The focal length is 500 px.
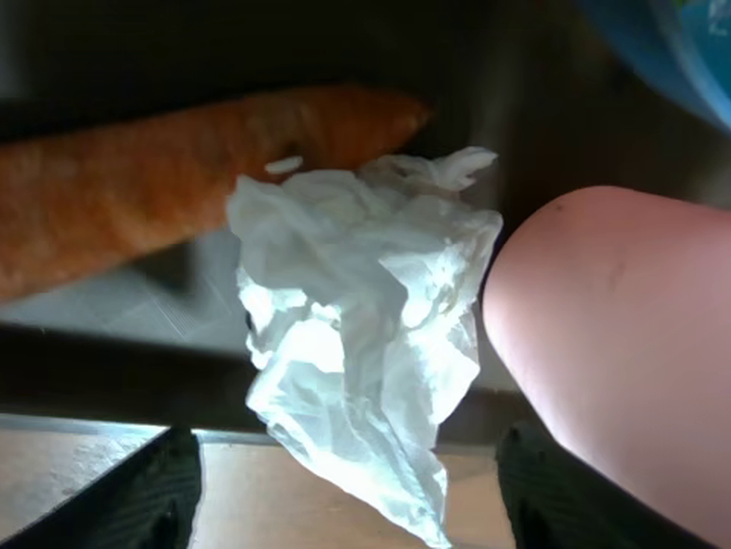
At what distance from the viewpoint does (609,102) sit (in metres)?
0.126

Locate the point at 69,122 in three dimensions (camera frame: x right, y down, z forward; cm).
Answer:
(-5.4, -2.7, 8.7)

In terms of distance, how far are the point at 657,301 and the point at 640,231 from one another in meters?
0.021

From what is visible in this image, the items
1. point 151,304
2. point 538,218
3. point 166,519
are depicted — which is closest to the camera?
point 166,519

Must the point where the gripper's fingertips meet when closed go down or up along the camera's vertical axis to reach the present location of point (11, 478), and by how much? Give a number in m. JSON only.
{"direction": "down", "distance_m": 0.018}

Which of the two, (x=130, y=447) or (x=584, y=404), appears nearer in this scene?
(x=584, y=404)

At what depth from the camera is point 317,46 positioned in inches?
3.78

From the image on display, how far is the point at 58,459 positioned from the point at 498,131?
0.451 feet

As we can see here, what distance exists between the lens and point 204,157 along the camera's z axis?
0.079m

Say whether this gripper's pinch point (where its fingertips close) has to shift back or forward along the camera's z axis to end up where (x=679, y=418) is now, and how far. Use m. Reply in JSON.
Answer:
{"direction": "back", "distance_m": 0.017}

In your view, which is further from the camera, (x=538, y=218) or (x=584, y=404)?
(x=538, y=218)

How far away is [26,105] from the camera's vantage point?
83mm

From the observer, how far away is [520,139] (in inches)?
4.80

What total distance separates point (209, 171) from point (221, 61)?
0.026 m

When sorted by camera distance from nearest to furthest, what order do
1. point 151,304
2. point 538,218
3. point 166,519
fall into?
point 166,519, point 151,304, point 538,218

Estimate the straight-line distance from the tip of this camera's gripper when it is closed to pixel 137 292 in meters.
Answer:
0.055

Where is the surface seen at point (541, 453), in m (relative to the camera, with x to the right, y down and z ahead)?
(0.028, 0.028, 0.079)

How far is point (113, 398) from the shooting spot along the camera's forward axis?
10.7cm

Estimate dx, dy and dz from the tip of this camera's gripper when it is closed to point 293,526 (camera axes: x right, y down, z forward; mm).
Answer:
(-20, 51, 70)

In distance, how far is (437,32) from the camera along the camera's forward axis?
0.103 meters

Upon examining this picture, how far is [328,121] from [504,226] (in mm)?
65

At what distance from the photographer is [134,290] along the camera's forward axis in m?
0.106

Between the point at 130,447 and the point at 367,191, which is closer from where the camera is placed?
the point at 367,191

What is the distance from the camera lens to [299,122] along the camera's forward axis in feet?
0.279

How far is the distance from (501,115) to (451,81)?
0.053 feet

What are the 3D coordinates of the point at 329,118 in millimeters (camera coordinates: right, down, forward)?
(-6, -28, 87)
